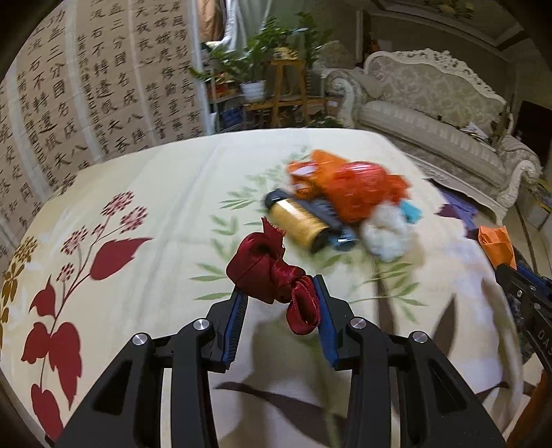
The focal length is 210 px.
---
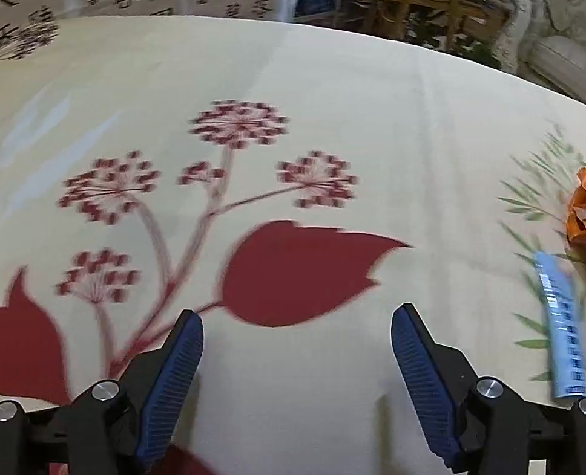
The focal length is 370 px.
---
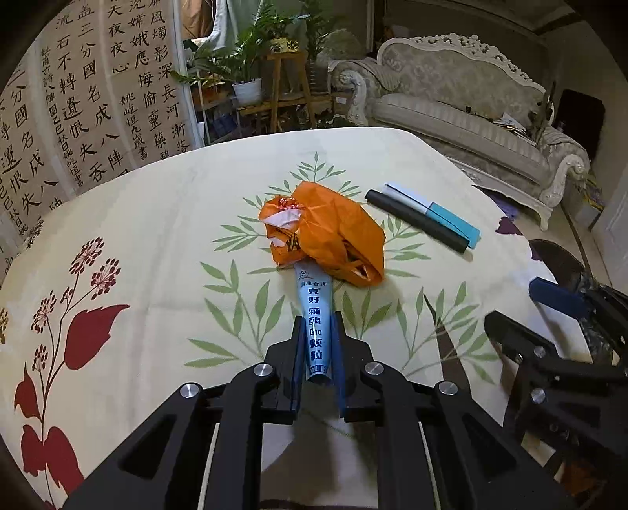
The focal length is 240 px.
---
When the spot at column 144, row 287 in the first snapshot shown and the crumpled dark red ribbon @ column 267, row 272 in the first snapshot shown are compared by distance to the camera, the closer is the crumpled dark red ribbon @ column 267, row 272 in the first snapshot shown.
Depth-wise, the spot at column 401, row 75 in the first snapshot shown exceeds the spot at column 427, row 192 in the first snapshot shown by 113 centimeters.
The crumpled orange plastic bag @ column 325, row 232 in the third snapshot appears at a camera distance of 12 centimeters.
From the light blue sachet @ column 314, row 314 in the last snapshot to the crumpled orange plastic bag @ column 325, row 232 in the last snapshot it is 4 centimeters.
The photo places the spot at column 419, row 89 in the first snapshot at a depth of 132 centimeters.
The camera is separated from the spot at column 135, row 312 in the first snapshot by 13 centimeters.
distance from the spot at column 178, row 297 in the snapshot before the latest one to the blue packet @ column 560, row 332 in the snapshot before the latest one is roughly 17 centimeters
